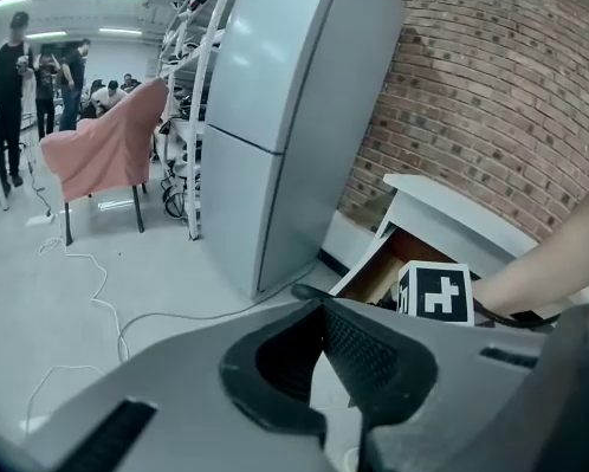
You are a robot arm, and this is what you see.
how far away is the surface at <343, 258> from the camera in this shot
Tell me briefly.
Around 1093 millimeters.
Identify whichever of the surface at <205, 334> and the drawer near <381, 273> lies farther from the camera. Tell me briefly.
That would be the drawer near <381, 273>.
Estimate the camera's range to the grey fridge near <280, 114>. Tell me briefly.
It's roughly 381 millimeters from the lens.
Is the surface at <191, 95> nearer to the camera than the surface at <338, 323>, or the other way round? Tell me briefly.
The surface at <338, 323>.
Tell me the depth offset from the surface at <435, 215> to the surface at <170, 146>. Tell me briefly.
It's 1253 millimeters farther away.
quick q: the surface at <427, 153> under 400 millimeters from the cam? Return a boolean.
False
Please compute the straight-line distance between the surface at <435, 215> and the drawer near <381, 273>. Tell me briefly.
~204 millimeters
